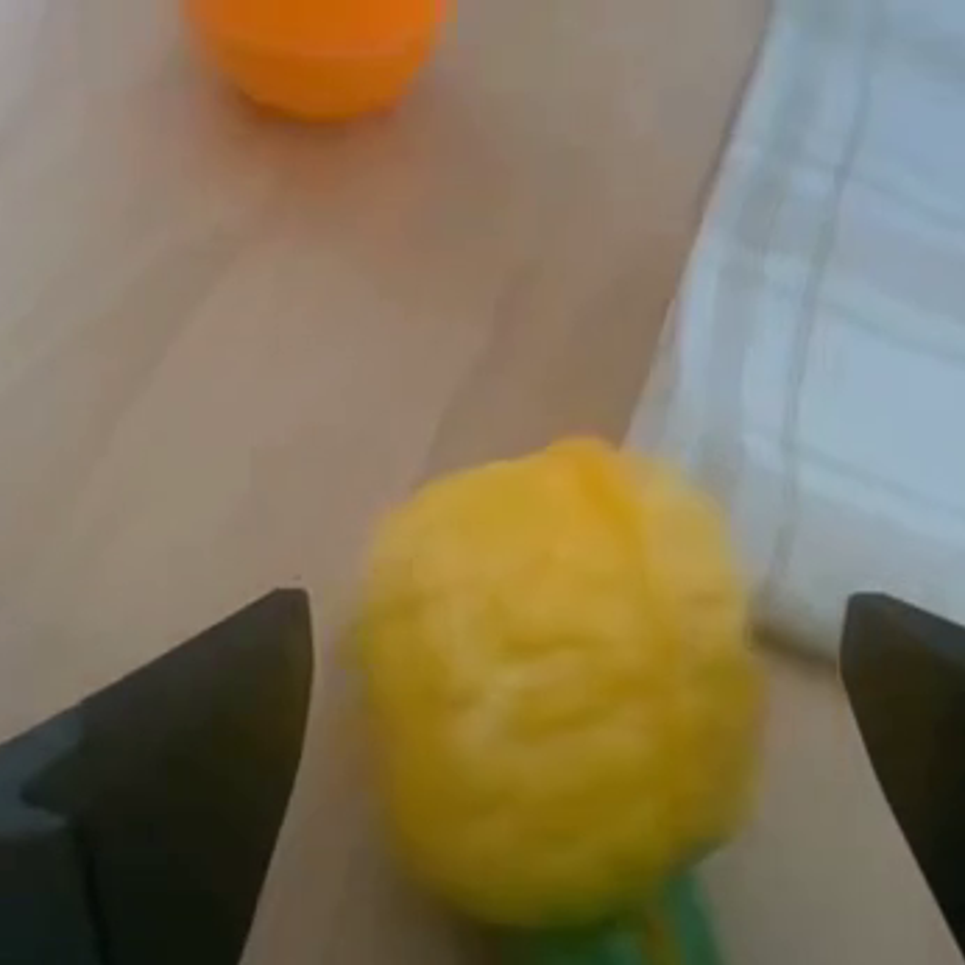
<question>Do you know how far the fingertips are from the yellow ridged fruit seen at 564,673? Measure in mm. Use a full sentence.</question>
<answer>The distance from the fingertips to the yellow ridged fruit seen at 564,673 is 17 mm.</answer>
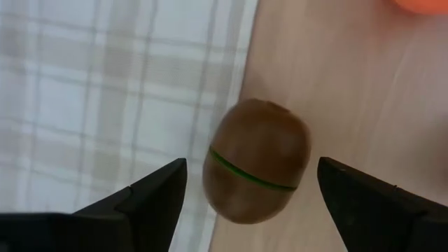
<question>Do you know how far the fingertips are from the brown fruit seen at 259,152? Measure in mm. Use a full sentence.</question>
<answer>The distance from the fingertips to the brown fruit seen at 259,152 is 17 mm.</answer>
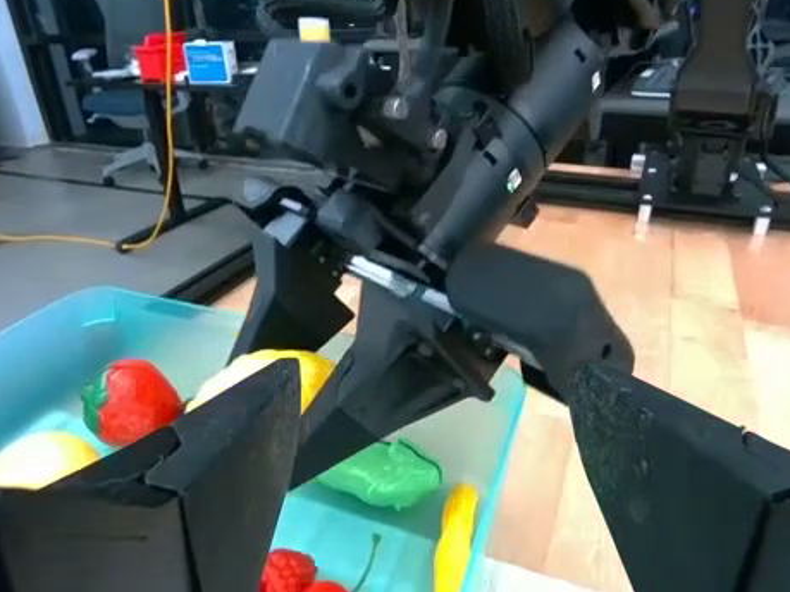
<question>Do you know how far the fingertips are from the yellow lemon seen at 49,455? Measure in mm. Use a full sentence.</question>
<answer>The distance from the fingertips to the yellow lemon seen at 49,455 is 202 mm.</answer>
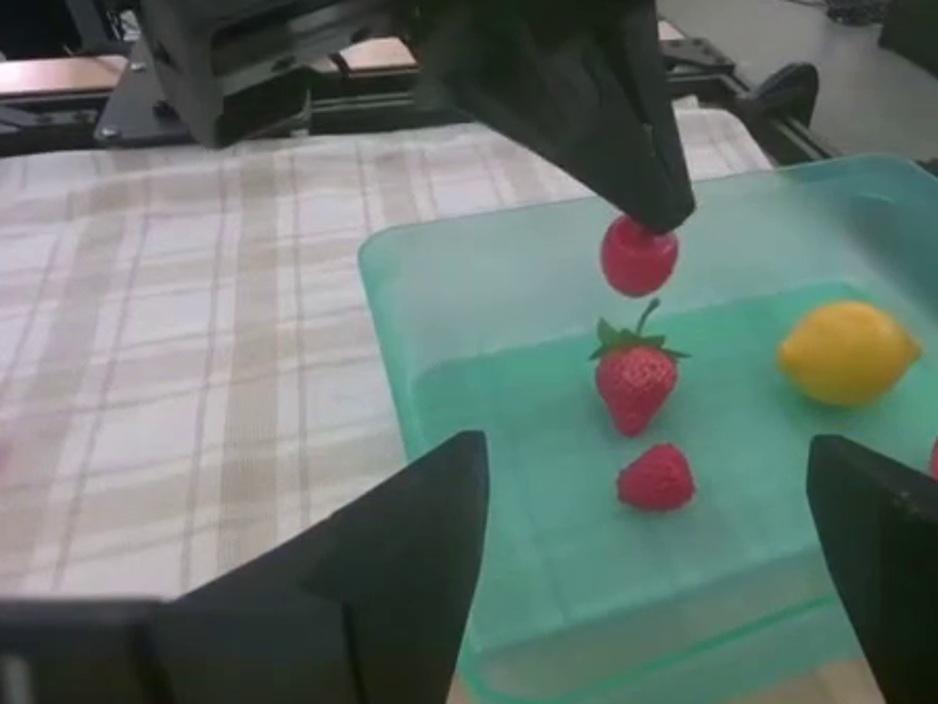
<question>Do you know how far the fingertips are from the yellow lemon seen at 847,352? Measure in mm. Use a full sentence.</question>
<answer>The distance from the fingertips to the yellow lemon seen at 847,352 is 189 mm.</answer>
